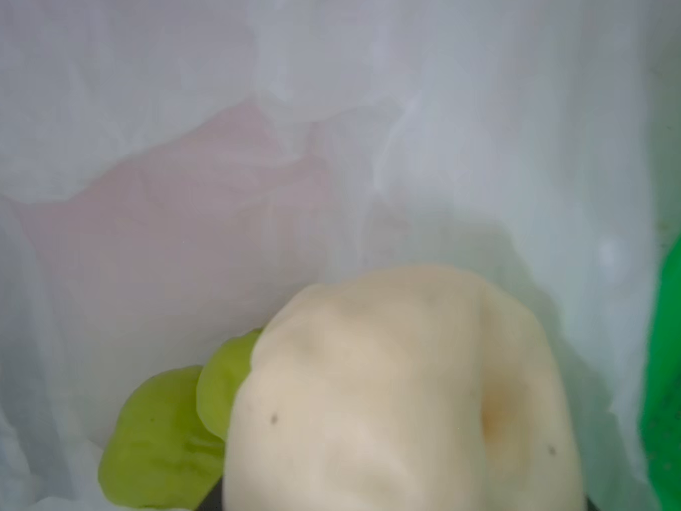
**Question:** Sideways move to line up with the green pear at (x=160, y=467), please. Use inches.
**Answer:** left by 4.5

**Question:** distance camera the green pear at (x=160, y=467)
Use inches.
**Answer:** 6.7

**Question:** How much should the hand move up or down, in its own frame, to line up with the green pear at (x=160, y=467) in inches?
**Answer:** down by 3.3

